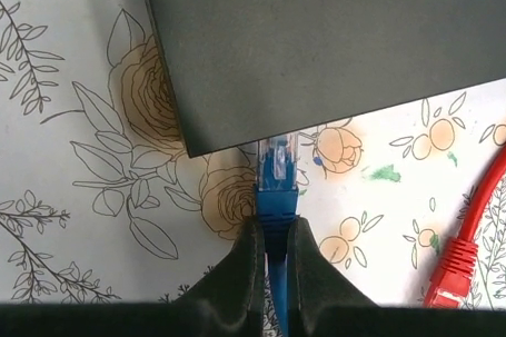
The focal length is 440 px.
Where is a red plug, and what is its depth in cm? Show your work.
Position in the image: (452, 279)
Endpoints: (435, 270), (471, 281)
Apparent span = sqrt((471 - 435)^2 + (281 - 270)^2) = 38 px
Actual span ≈ 1.5 cm
Distance from the camera = focal length * actual span / apparent span = 440 * 1.5 / 38 = 17.4 cm
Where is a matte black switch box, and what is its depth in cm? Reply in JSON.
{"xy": [306, 12], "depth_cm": 11.4}
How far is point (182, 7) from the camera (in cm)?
10.5
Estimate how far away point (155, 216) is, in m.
0.141
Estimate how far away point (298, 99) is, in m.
0.120
